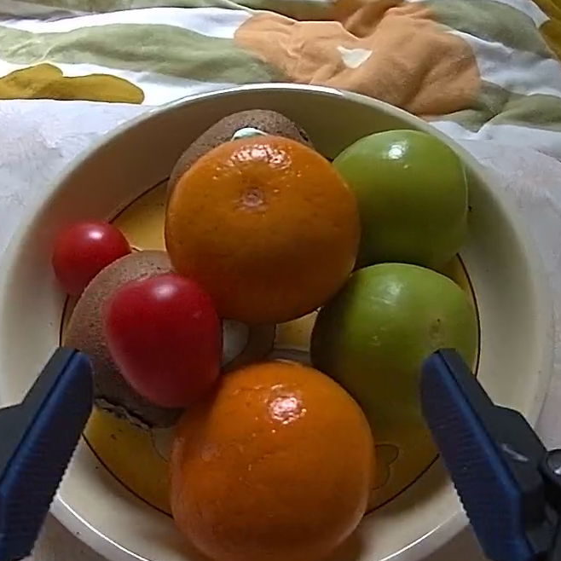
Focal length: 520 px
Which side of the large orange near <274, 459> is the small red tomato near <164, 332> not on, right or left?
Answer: Right
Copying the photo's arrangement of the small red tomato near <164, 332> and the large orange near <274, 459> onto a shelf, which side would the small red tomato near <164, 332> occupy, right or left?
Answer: Left
